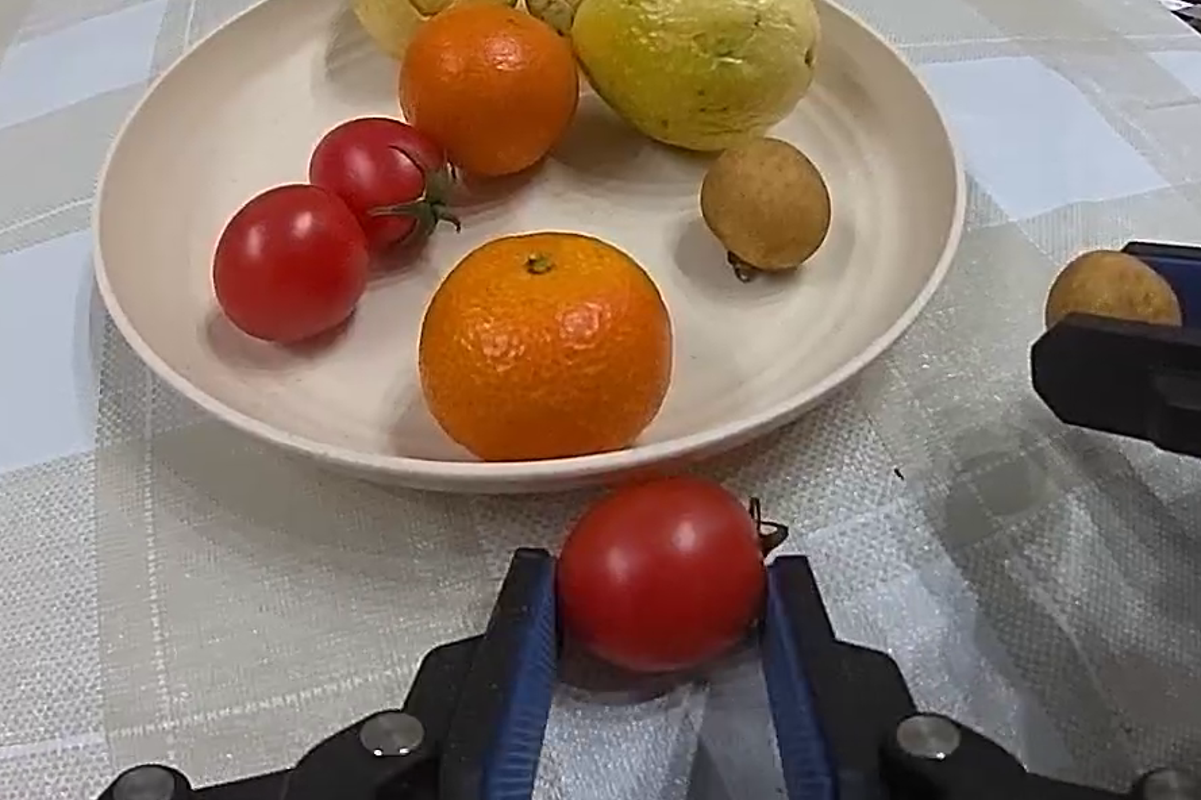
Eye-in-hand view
Interpolating halfway from the orange seen at (489, 85) toward the small brown fruit seen at (766, 204), is the new point to the left or right of where you started? right
To set a cup down as far from the plate seen at (789, 338) as possible, which side of the image should it go on, left or right? left
Splitting the image with a vertical line between the small brown fruit seen at (766, 204) and the orange seen at (489, 85), is the small brown fruit seen at (766, 204) in the left or right part? right
Tapping the plate seen at (789, 338) on its left edge sends it which way, toward the centre or away from the centre of the image? away from the centre
